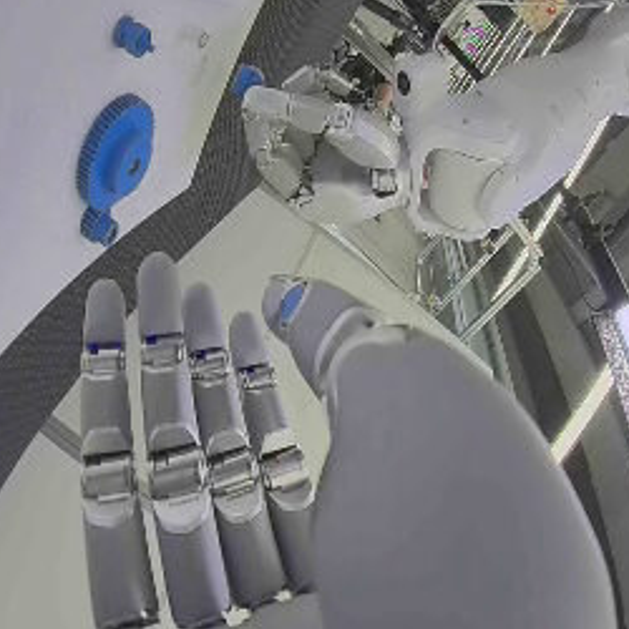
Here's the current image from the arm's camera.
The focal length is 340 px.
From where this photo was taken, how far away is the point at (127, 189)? 20.2 cm
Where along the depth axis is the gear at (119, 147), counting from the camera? 18.2 cm
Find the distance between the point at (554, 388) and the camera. 208.4 cm
